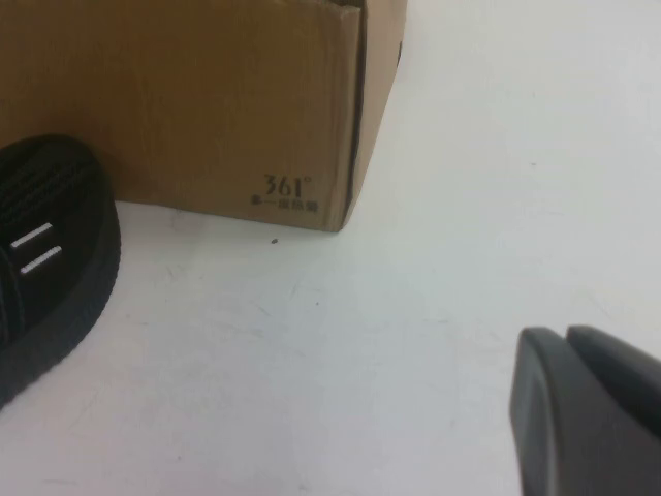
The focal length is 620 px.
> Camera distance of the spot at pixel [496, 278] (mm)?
~332 mm
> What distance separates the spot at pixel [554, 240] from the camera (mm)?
~359 mm
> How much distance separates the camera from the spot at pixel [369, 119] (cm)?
~35.1 cm
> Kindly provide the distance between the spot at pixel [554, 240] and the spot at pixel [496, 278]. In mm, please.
~53 mm
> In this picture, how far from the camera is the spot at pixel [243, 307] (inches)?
~12.2 in
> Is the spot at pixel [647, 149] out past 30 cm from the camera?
yes
